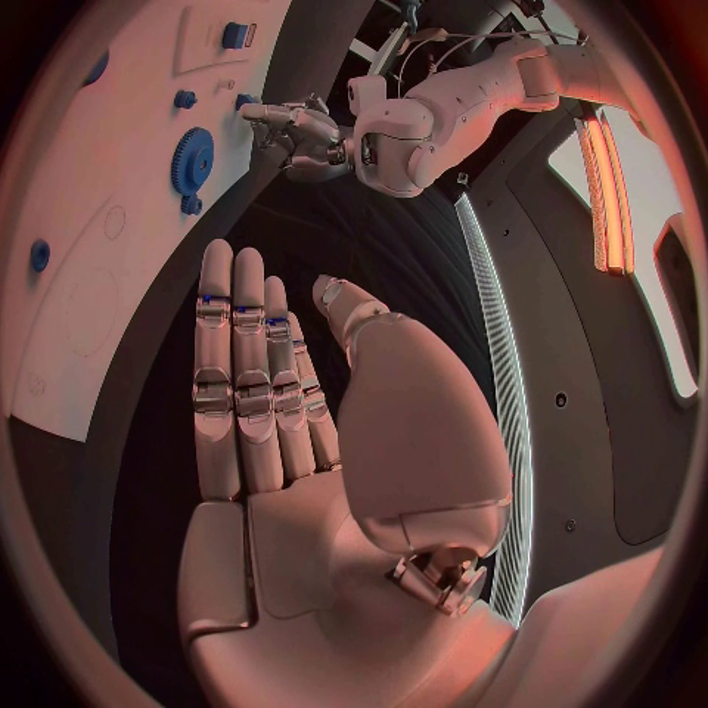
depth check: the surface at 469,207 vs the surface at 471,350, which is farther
That's the surface at 469,207.
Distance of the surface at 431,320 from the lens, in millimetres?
1103 mm.
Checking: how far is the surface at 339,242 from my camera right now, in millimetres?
822 mm or so.
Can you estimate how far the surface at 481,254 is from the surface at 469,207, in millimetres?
Looks like 784 mm.
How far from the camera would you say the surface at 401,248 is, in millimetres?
It's about 1141 mm away.
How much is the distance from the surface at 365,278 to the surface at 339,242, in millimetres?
About 169 mm.
